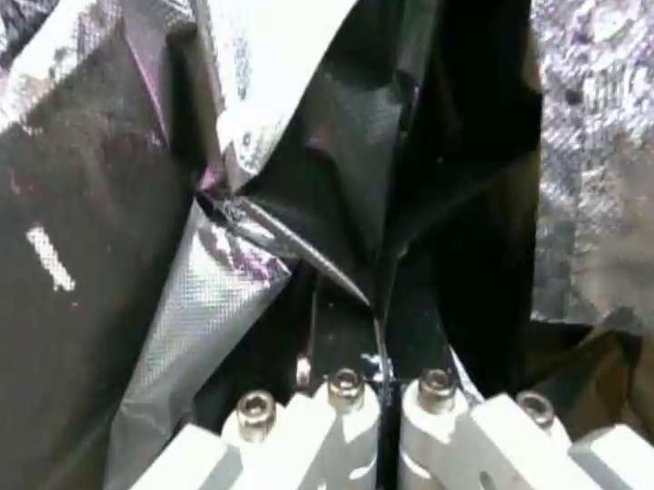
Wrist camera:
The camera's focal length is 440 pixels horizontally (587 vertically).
### For this photo, is the surface at (113,38) or the surface at (422,301) closer to the camera?
(A) the surface at (113,38)
(B) the surface at (422,301)
B

### What depth does the camera see the surface at (44,157) at?
(A) 36 mm
(B) 73 mm
(C) 148 mm
C

### What is the direct line distance between the surface at (44,157) and the surface at (137,101)?
(A) 72 mm
(B) 153 mm
(C) 16 mm
(D) 33 mm
D

### Please tell me the depth of the surface at (13,202) as seen from the camera.
(A) 97 mm
(B) 220 mm
(C) 146 mm
C

